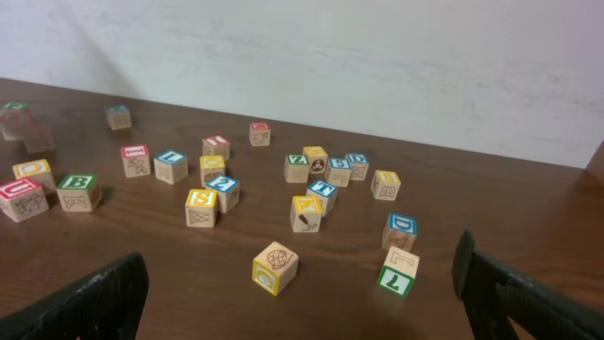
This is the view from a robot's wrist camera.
Edge to edge, the skewed yellow cube located at column 307, row 211 spans thirty-five millimetres.
